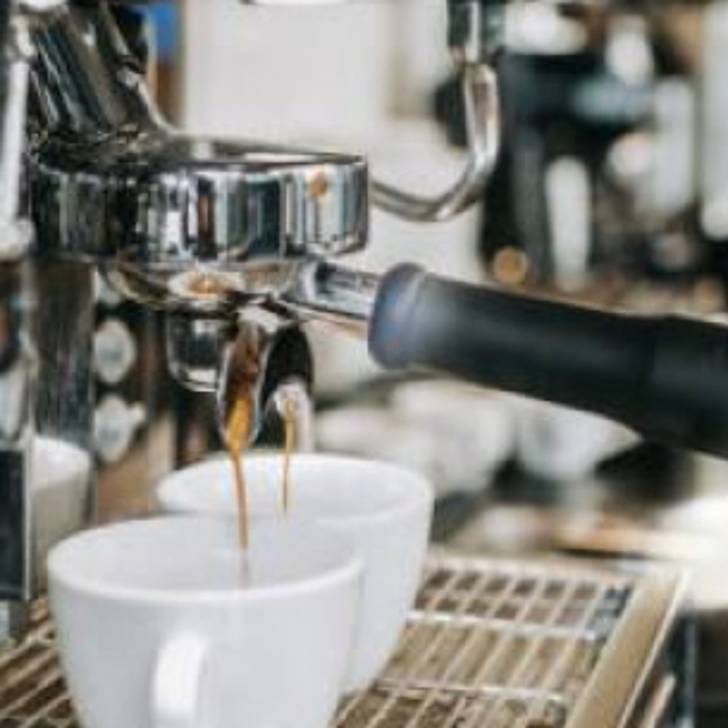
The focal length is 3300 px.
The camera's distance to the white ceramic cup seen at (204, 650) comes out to sixty-seven centimetres.
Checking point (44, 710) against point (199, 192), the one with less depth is point (199, 192).
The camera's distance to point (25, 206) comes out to seventy-one centimetres.
